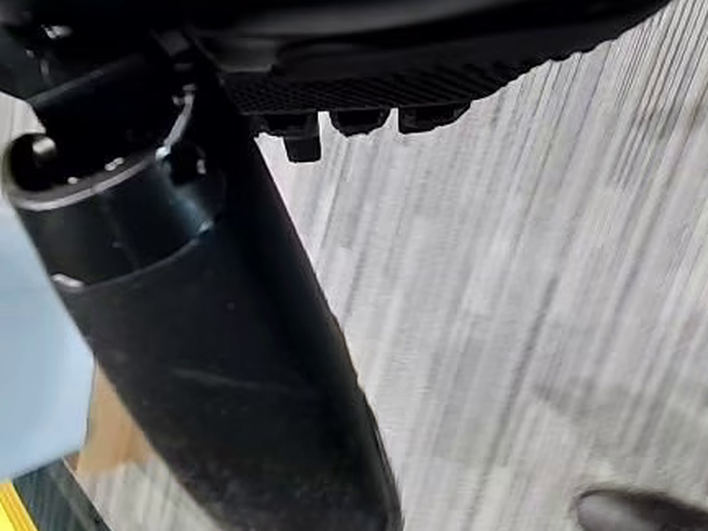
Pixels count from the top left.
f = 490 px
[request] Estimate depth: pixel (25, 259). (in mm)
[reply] 774 millimeters
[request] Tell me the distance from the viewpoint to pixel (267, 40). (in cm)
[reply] 5.8 centimeters
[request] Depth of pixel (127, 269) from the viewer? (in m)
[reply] 0.064 meters
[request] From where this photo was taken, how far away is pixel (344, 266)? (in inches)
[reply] 31.7 inches
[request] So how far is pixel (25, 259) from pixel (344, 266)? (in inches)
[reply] 21.2 inches
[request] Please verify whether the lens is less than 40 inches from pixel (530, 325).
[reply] yes
